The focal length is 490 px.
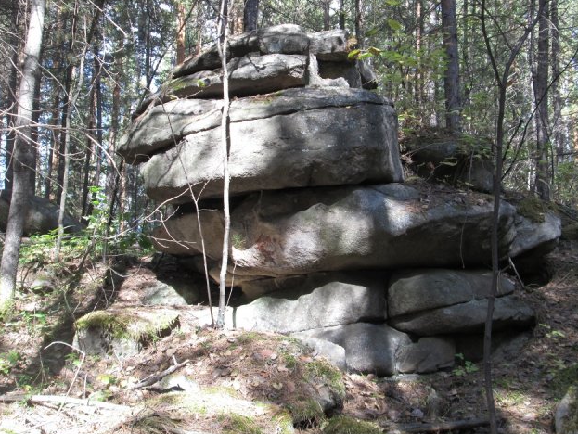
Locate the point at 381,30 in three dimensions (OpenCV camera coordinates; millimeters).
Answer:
(2639, -5319, 13796)

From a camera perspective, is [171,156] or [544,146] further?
[544,146]

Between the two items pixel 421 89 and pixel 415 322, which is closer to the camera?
pixel 415 322

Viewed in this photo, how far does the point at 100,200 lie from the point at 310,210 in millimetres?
4050

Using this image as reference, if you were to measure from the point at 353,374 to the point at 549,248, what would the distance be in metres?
3.70

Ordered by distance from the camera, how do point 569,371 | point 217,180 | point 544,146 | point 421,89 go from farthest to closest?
point 421,89 → point 544,146 → point 217,180 → point 569,371

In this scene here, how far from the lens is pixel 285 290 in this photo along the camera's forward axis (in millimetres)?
7273

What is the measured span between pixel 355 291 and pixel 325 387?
192cm

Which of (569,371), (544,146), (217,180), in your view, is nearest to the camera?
(569,371)

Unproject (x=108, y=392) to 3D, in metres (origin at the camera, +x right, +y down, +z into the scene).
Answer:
(-1.80, 1.74, 5.00)

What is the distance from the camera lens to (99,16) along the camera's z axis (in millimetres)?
9227

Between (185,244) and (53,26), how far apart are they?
22.9 ft

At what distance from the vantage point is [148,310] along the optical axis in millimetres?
7044

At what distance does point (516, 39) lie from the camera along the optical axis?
16.3 meters

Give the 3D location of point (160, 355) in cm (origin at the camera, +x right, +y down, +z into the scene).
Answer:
(-154, 167, 606)

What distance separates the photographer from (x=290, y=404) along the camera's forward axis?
15.4 feet

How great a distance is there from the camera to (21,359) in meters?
7.07

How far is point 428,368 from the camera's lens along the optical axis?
6.36m

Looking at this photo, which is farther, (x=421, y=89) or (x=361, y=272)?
(x=421, y=89)

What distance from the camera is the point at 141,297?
797 centimetres

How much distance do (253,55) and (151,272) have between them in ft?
13.5

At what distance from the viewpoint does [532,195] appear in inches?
331

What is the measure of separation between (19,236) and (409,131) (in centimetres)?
667
